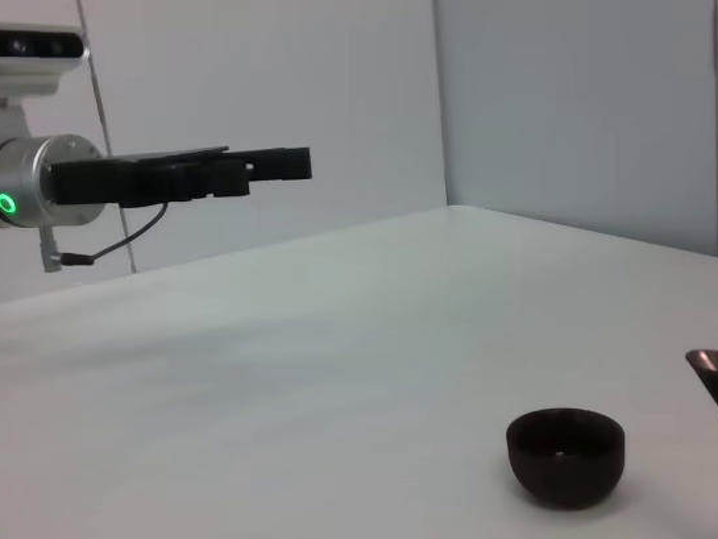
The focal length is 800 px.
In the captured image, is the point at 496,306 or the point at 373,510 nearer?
the point at 373,510

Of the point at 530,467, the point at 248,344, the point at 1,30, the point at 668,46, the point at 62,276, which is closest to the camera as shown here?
the point at 530,467

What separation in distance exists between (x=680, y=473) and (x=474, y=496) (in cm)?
9.6

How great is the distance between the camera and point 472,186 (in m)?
0.971

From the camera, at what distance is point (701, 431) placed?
41.1 centimetres

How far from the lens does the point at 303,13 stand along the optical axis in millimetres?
872

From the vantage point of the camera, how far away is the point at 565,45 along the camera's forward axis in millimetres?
779

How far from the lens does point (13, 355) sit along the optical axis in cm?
64.4

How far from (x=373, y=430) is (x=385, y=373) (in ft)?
0.257

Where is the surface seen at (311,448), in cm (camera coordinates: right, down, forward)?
(-2.6, 9.8, 43.6)

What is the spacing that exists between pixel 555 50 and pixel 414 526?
572 millimetres

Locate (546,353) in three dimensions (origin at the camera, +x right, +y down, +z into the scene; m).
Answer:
(0.122, 0.055, 0.527)

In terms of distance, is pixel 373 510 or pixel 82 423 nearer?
pixel 373 510

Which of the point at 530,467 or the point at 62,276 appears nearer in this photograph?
the point at 530,467

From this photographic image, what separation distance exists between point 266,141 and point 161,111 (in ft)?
0.391

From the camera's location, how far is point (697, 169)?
0.686 metres

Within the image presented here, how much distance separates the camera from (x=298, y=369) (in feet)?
1.796

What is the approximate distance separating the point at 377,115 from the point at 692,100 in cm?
37.0

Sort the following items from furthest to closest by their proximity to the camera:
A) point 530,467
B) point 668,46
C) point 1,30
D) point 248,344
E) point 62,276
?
1. point 62,276
2. point 668,46
3. point 248,344
4. point 1,30
5. point 530,467

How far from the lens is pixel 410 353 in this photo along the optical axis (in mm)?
552

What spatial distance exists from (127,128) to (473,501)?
1.947ft

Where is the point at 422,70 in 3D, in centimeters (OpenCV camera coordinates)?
(7.5, -23.6, 94.8)

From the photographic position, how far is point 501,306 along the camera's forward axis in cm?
62.5
